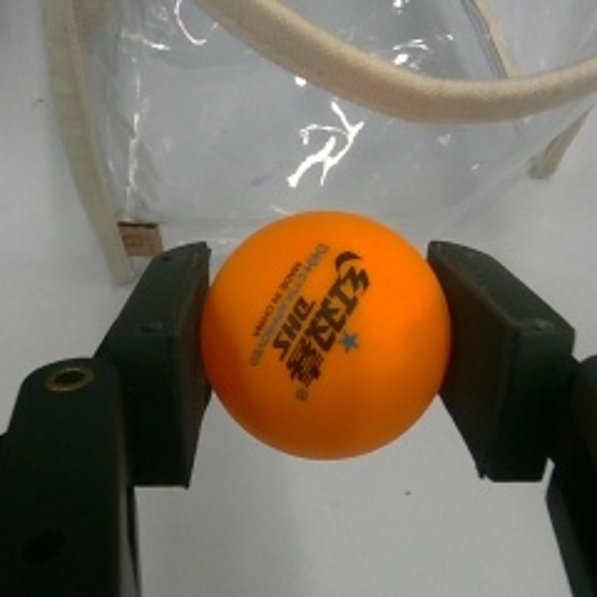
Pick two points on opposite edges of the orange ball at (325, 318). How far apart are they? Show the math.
Real size ≈ 4.1 cm
Endpoints: (325, 212), (325, 456)
Size in the image = 456 − 212 = 244 px
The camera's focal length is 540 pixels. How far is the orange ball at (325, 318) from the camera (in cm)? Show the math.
Distance from the camera = focal length × real size / size in the image = 540 × 4.1 / 244 = 9.1 cm
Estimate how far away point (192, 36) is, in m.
0.323
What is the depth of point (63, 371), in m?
0.074
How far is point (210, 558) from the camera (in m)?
0.255
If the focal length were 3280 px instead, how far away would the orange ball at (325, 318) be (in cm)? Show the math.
Distance from the camera = focal length × real size / size in the image = 3280 × 4.1 / 244 = 55.1 cm
